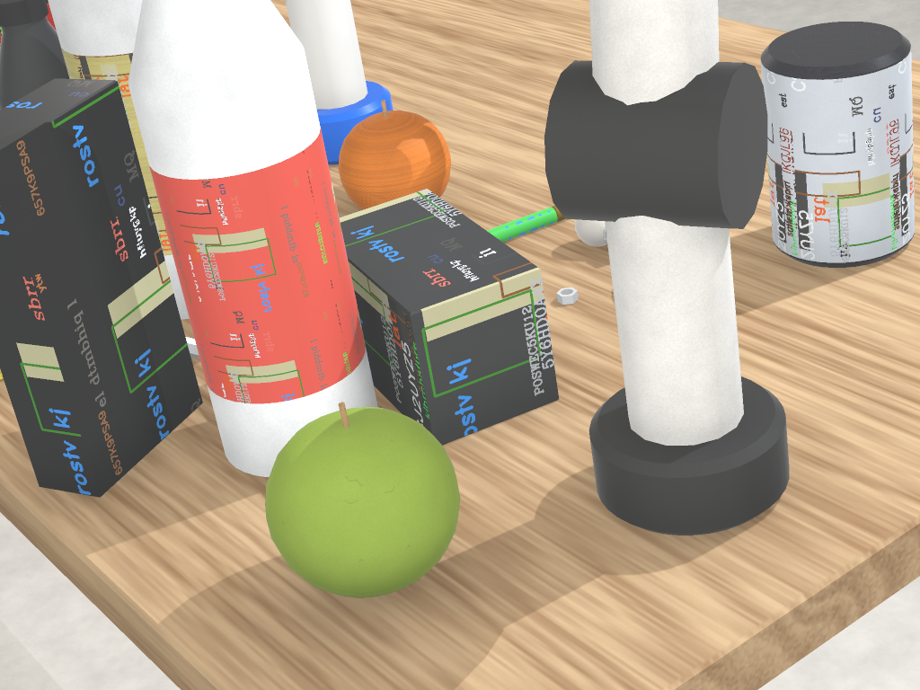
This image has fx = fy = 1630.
**which is deeper the nut at (567, 296) or the box at (448, 316)**
The nut

**Is the can at (840, 143) out past 2 m from the camera? Reply YES or NO.**
NO

**Compared with the spot at pixel (498, 272), is the spot at pixel (678, 35) closer to the camera? Reply YES or NO.**
YES

**Camera distance of the spot at pixel (791, 41)?**
0.834 m

**how far is it the can at (840, 143) to the box at (448, 316)**
0.227 m

**How far is the spot at pixel (476, 358) from me, looking through this camera?**
0.744 m

**Guess how far the spot at pixel (655, 500) is from the lens.**
0.657 m

**i need the depth for the spot at pixel (183, 218)**
0.697 m

